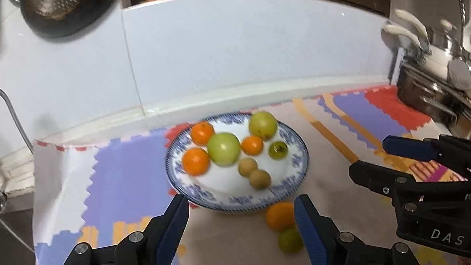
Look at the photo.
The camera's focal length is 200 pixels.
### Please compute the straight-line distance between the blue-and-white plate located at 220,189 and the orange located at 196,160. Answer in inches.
around 1.9 inches

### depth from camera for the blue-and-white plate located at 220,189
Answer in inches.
around 10.3 inches

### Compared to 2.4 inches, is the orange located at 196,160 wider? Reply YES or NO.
NO

